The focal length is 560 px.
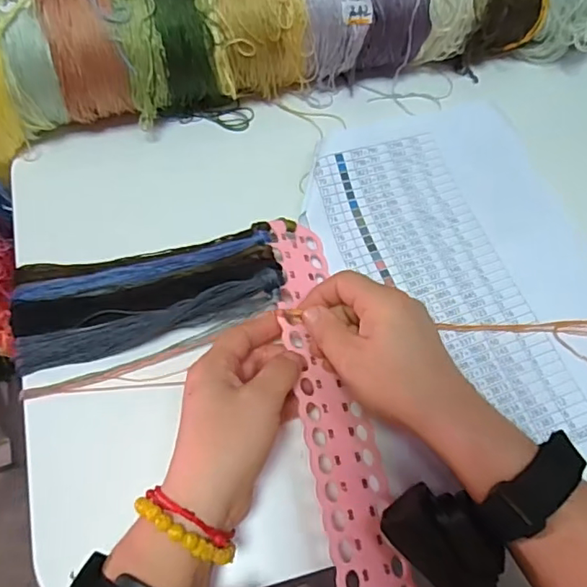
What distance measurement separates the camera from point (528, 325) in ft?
1.342

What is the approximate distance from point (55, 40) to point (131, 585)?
1.145 feet

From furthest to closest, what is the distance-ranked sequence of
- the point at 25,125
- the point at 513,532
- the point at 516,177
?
the point at 516,177 > the point at 25,125 > the point at 513,532

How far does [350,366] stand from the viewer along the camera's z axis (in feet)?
1.038

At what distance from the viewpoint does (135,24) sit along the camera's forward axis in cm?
39.1

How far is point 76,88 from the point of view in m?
0.404

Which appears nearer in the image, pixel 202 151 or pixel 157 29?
pixel 157 29

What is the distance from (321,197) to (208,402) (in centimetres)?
19.9

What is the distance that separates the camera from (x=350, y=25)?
1.424 ft

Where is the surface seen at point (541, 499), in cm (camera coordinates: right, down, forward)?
(12.4, 10.3, 28.3)

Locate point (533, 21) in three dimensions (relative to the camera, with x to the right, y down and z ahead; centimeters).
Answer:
(20.9, -23.7, 47.8)

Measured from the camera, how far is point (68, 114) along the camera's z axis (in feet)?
1.408

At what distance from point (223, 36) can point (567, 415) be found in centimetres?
36.6

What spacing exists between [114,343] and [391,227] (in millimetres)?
226

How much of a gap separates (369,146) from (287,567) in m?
0.313

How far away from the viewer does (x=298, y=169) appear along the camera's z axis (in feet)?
1.560

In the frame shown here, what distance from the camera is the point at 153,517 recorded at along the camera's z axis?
27.0cm

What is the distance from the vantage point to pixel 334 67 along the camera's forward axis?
46.3cm

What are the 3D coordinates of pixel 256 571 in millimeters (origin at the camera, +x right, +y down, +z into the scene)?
(-22, 166, 337)

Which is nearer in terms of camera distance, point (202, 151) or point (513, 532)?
point (513, 532)

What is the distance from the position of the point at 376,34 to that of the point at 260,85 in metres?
0.103

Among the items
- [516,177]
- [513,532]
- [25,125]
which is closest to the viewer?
[513,532]

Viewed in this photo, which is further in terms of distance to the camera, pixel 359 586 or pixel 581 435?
pixel 581 435
